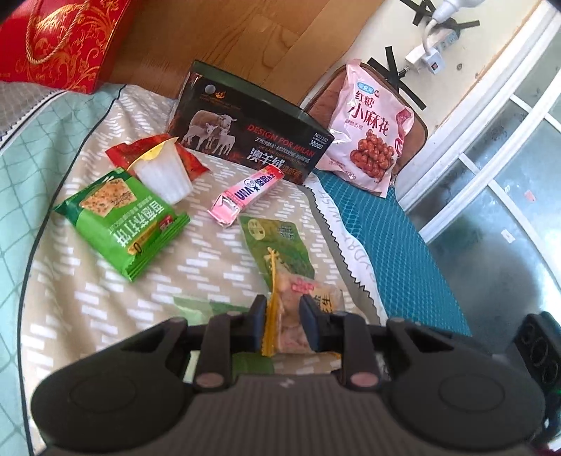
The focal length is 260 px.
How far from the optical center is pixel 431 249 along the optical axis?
2.068 feet

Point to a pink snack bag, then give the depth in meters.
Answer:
(368, 126), 0.438 meters

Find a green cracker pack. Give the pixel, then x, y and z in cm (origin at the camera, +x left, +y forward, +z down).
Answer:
[119,219], at (10.2, 13.5, -1.3)

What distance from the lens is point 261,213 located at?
0.258m

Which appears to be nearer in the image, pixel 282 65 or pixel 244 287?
pixel 244 287

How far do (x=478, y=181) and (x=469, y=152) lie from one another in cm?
12.9

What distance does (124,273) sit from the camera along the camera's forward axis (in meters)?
0.128

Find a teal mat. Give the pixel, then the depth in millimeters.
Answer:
(396, 253), 397 millimeters

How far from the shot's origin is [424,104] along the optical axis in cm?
54.5

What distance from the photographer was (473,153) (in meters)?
0.579

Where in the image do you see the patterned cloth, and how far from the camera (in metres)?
(105, 298), 0.117 metres

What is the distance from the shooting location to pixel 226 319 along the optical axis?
0.095 metres

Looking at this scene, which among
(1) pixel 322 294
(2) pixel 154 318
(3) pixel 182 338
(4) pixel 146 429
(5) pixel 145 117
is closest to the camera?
(4) pixel 146 429

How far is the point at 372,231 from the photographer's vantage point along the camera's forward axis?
1.295 ft

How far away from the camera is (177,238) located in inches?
6.97

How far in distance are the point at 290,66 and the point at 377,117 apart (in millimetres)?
188

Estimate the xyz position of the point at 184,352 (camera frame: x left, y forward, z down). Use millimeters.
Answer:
(36, 81, 39)

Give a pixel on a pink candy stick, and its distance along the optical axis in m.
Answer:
[245, 191], 0.228 m

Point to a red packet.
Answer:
[140, 151]

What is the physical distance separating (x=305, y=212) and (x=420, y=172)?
56.2cm

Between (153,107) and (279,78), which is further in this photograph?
(279,78)

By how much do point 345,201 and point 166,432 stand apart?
1.306ft

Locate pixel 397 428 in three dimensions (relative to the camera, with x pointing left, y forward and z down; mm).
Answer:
(-24, 42, 40)
